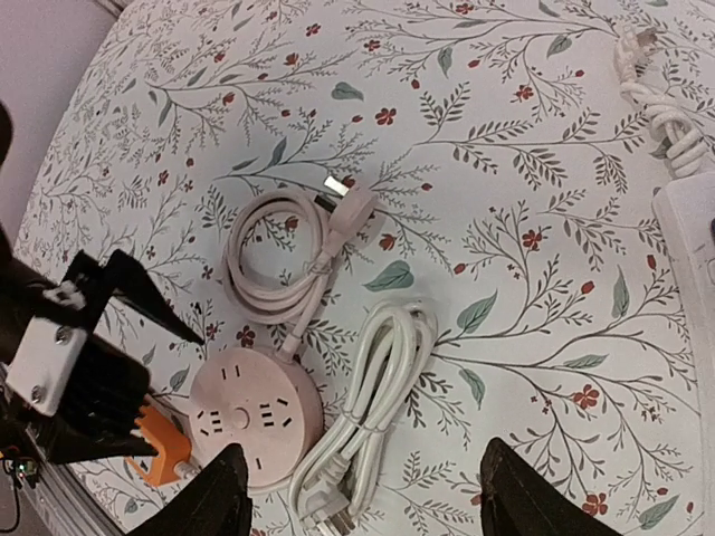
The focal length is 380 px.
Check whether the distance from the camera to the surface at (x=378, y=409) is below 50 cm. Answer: yes
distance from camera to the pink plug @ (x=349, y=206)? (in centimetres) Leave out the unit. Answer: 26
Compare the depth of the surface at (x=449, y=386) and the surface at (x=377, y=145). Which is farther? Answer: surface at (x=377, y=145)
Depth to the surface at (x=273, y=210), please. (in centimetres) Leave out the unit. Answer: 29
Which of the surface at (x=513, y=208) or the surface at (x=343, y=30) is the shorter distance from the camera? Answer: surface at (x=513, y=208)
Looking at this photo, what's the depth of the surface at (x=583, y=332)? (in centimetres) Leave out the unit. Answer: 20
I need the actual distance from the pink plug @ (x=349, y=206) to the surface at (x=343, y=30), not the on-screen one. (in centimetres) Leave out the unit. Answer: 19
